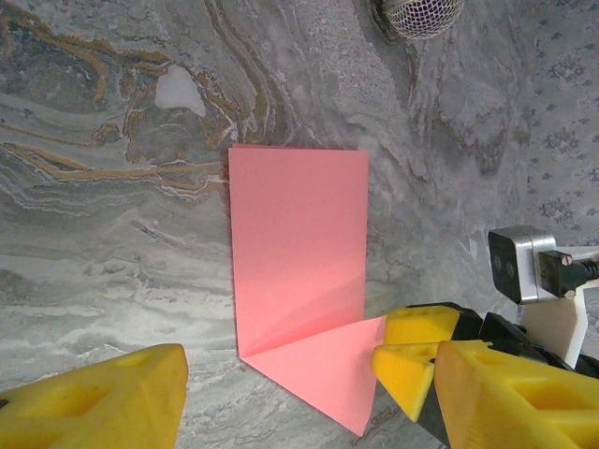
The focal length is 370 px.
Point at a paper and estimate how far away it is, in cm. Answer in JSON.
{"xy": [298, 200], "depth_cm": 19.0}
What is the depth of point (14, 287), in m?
0.109
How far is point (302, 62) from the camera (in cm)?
19.2
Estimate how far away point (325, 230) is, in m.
0.212
